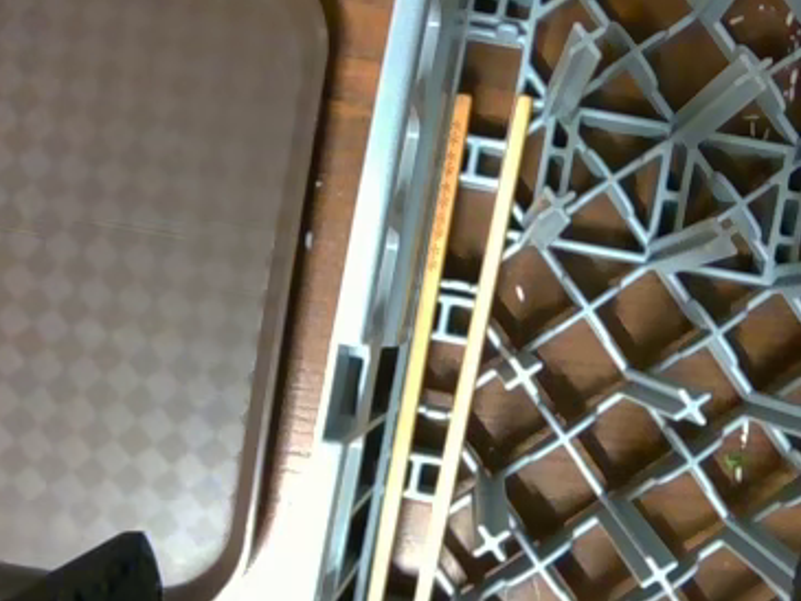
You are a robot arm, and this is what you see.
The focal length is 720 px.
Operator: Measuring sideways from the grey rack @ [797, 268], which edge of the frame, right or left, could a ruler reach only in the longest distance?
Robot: left
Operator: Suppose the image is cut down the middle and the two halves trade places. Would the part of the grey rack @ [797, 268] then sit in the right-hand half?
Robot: no
